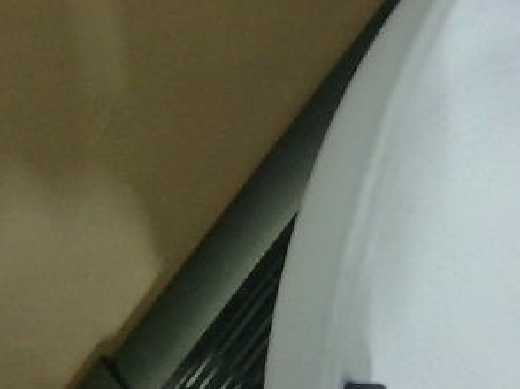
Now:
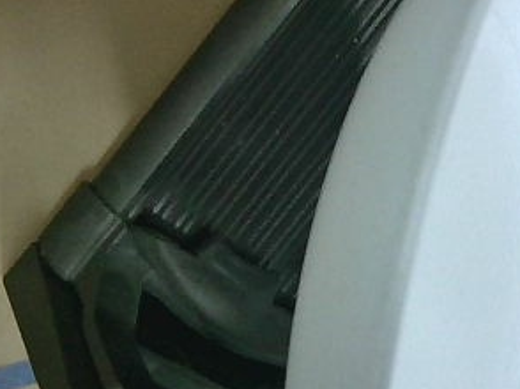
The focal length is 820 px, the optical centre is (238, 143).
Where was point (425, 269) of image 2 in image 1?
out of view
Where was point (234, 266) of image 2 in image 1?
out of view
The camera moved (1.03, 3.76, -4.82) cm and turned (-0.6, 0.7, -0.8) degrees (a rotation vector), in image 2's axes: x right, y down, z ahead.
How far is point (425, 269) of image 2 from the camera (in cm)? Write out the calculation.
Match in image 1: out of view, so can't triangulate
Depth by eye ~ 20.1 cm
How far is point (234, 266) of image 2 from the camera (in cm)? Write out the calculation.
Match in image 1: out of view, so can't triangulate
Depth by eye ~ 25.9 cm
